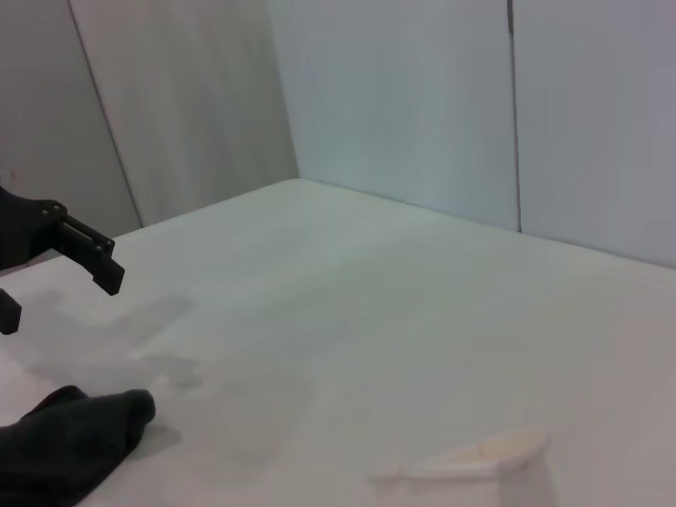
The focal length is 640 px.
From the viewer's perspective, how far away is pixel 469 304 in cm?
48.8

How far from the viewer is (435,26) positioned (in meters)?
0.578

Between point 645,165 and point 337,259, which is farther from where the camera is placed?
point 337,259

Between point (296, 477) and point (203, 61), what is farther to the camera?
point (203, 61)

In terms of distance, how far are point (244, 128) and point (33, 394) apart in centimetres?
101.6

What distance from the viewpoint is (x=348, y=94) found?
2.370 ft

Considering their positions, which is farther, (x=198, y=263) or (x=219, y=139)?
(x=219, y=139)

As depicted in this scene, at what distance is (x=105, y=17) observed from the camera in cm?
172.5

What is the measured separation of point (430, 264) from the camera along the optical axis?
0.564 meters

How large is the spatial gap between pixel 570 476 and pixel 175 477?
210 millimetres

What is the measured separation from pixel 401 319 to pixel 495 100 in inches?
8.39

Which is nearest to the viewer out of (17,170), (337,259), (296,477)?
(296,477)

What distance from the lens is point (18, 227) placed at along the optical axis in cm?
38.9

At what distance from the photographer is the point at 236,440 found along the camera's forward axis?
0.380m

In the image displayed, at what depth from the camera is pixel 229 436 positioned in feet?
1.265

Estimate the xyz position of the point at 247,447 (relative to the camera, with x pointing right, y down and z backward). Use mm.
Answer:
(-56, 111, -374)

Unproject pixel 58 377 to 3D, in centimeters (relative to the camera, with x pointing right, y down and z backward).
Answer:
(-21.4, 9.1, -48.3)

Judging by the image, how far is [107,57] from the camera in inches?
70.85

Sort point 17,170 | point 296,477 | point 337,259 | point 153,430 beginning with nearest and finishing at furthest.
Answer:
point 296,477, point 153,430, point 337,259, point 17,170

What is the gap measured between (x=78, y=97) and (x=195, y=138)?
0.525 meters

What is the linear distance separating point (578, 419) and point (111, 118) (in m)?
1.859

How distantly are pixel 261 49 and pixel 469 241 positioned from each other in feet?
2.727

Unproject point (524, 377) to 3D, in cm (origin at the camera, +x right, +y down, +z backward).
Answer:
(11.1, 7.5, -39.5)
